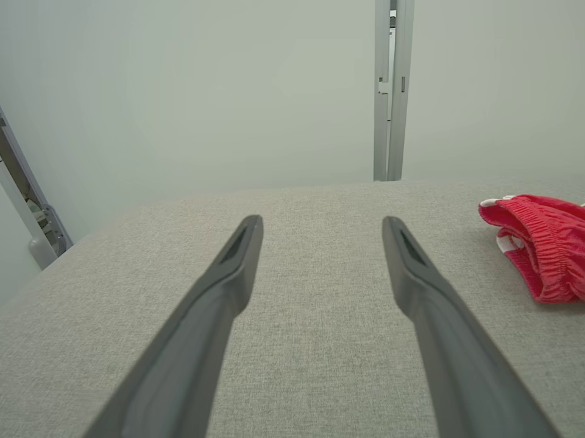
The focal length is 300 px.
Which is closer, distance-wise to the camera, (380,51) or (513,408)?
(513,408)

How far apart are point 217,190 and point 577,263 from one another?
2.605 ft

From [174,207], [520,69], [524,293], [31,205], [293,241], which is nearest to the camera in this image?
[524,293]

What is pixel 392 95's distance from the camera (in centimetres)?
69.2

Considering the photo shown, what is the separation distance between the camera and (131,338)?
27.0 centimetres

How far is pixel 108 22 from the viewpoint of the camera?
66.6 centimetres

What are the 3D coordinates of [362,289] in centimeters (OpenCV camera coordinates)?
(6.5, 6.6, 27.6)

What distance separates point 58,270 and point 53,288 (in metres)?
0.04

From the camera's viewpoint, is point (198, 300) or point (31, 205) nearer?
point (198, 300)

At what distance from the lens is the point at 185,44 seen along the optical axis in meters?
0.68

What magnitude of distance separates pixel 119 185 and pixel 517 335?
0.98 m

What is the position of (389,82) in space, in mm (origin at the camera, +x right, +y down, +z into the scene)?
(229, -325, 678)

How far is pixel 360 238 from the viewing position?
1.122 feet

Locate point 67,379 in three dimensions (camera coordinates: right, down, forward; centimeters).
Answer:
(-18.1, 13.0, 24.5)

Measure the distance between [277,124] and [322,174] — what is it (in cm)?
18.0

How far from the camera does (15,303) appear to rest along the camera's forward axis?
347 millimetres

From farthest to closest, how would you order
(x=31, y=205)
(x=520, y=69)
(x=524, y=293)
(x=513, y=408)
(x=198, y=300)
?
(x=31, y=205) → (x=520, y=69) → (x=524, y=293) → (x=198, y=300) → (x=513, y=408)

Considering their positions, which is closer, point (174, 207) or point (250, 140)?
point (174, 207)

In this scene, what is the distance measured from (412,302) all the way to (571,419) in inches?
7.67

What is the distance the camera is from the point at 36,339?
0.29m

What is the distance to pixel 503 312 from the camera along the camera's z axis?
23.4cm

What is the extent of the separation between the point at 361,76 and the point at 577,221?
22.36 inches

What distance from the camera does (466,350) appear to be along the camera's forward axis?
6.2cm
